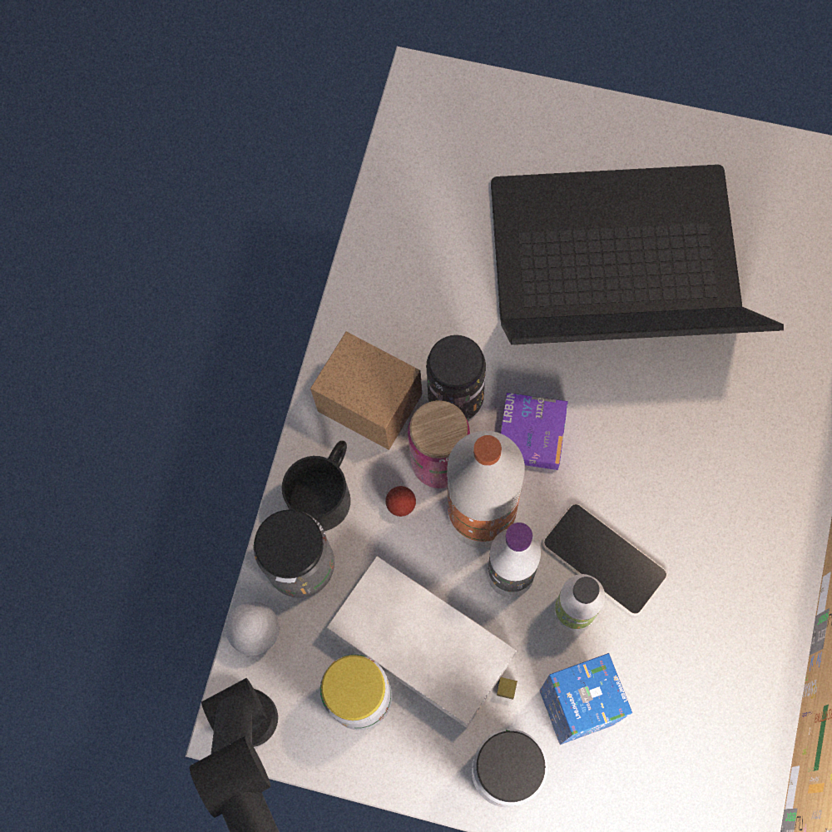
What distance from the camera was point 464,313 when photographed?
1.78m

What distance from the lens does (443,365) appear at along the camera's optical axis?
159.9cm

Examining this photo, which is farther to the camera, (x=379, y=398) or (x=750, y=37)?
(x=750, y=37)

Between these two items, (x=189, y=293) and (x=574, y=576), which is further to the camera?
(x=189, y=293)

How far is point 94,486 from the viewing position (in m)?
2.55

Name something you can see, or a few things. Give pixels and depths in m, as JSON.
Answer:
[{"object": "jar", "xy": [435, 440], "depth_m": 1.564}, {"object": "bottle", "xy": [579, 601], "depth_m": 1.514}]

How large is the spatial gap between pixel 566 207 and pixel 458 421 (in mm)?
413

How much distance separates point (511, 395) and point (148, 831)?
117.9 cm

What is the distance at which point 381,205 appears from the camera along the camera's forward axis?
1.83m

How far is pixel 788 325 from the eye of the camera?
5.769ft

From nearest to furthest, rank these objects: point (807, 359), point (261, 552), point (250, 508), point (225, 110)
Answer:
point (261, 552)
point (807, 359)
point (250, 508)
point (225, 110)

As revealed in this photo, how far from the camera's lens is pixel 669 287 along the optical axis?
5.799 ft

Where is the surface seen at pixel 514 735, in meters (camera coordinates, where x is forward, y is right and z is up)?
(1.455, 0.111, -0.360)

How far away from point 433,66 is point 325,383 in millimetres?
551

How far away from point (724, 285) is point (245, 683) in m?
0.83

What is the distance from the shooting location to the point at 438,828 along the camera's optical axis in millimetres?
2335

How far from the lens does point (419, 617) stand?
160.4cm

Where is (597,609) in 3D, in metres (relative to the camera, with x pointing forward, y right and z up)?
(1.539, 0.216, -0.230)
